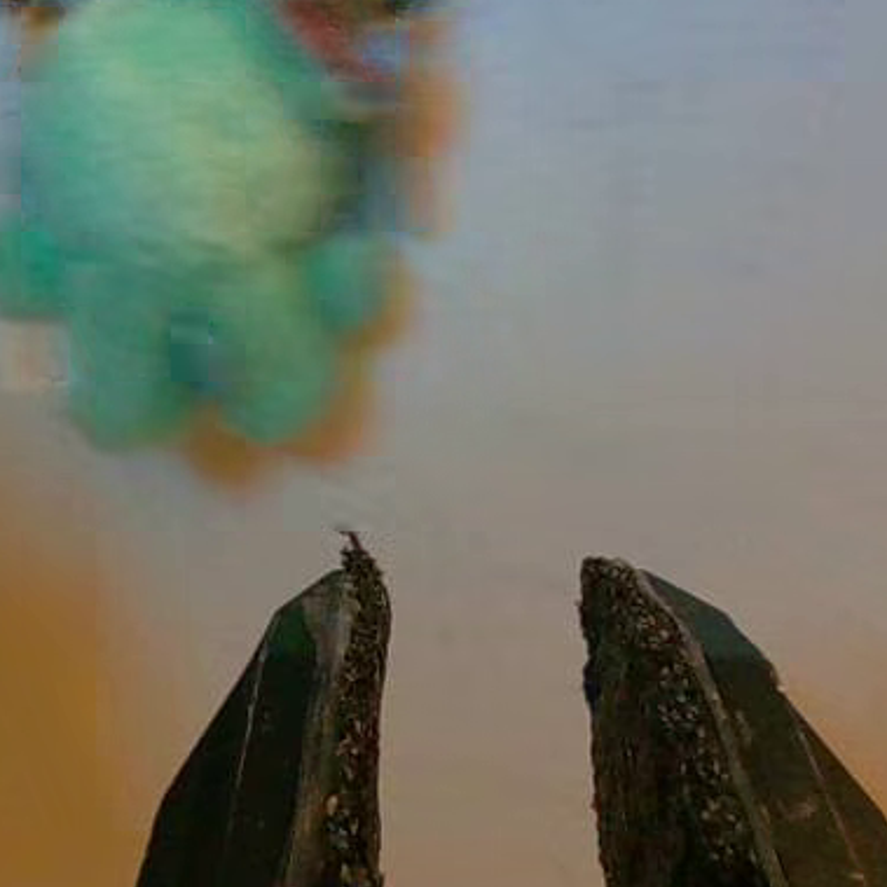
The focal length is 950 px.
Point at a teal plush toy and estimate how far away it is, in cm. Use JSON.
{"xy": [186, 225], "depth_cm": 18.5}
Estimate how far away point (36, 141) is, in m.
0.193
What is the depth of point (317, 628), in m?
0.093
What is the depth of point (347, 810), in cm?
7.6
